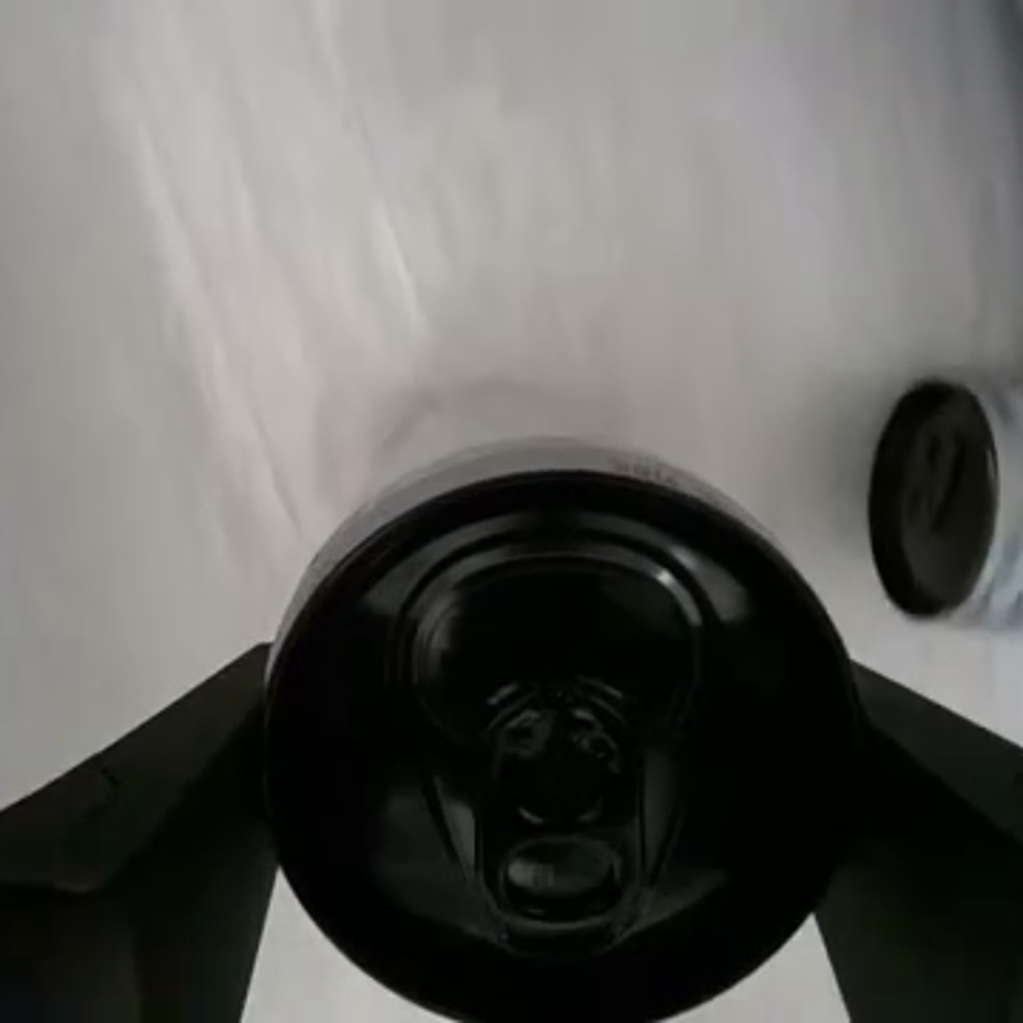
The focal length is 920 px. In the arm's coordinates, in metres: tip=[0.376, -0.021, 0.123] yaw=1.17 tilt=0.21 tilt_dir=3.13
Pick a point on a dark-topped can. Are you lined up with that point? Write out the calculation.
Dark-topped can: at (555, 745)
Spot straight below the gripper: (510, 680)
Offset right in the picture: about 0.004 m
Offset up in the picture: about 0.003 m
Picture right, in the arm's axes = (cos(yaw), sin(yaw)) = (cos(1.17), sin(1.17)) = (0.390, 0.921)
Picture up, in the arm's axes = (-sin(yaw), cos(yaw)) = (-0.921, 0.390)
Move = offset right * picture right + offset up * picture up = 0.004 * (0.390, 0.921) + 0.003 * (-0.921, 0.390) = (-0.001, 0.005) m
Target = tip + move = (0.376, -0.021) + (-0.001, 0.005) = (0.375, -0.016) m
Distance to move = sqrt((-0.001)^2 + 0.005^2) = 0.005 m
Lined up (within 0.02 m)? 0.005 < 0.02, so yes
